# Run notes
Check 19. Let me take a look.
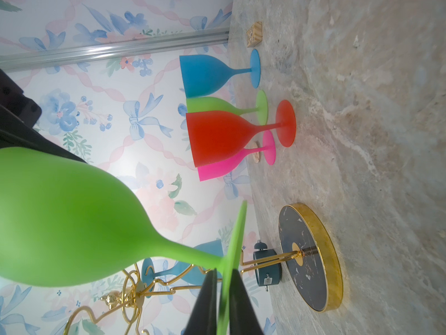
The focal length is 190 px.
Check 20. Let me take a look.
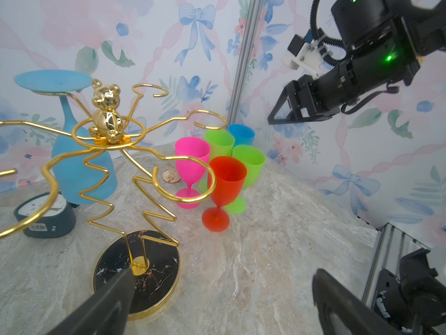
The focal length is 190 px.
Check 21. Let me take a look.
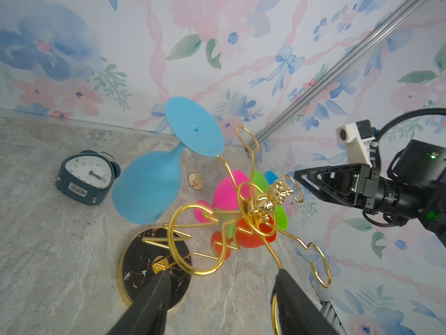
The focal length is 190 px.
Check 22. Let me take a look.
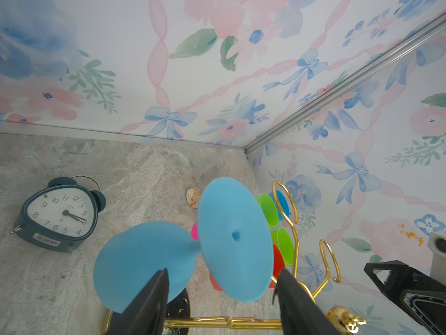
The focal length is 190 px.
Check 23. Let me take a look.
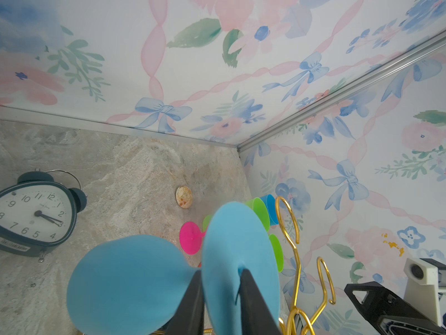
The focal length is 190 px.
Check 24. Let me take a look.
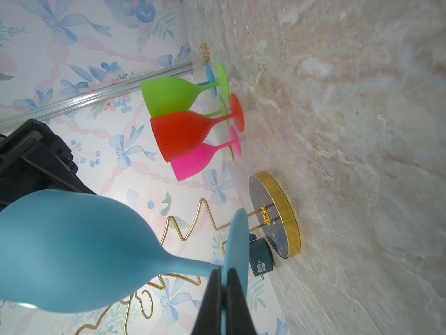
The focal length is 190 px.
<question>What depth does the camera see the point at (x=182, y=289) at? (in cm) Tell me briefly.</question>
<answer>66.1 cm from the camera.</answer>
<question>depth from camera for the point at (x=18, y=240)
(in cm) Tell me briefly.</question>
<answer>Around 10.3 cm.</answer>
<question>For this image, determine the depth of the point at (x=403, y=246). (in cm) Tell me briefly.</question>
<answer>Depth: 12.7 cm.</answer>
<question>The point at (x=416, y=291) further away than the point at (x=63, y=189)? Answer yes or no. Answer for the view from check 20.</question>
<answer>yes</answer>
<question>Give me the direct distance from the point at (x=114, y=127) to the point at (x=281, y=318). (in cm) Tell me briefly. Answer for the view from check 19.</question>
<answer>About 80.9 cm, straight-line.</answer>
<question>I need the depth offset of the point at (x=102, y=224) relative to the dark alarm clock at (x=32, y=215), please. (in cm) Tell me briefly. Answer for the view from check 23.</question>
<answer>About 10.4 cm.</answer>
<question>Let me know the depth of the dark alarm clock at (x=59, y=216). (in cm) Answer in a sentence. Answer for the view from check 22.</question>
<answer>That's 25.6 cm.</answer>
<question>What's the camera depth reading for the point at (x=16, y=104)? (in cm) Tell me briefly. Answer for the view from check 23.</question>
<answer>About 29.8 cm from the camera.</answer>
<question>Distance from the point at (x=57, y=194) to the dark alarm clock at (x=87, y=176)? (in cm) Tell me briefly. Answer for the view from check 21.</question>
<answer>Best guess: 6.7 cm.</answer>
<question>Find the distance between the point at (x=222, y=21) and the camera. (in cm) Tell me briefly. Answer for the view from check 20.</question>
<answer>67.4 cm, roughly.</answer>
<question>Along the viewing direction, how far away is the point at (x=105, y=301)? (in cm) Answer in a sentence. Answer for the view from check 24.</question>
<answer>The camera is 11.0 cm from the point at (x=105, y=301).</answer>
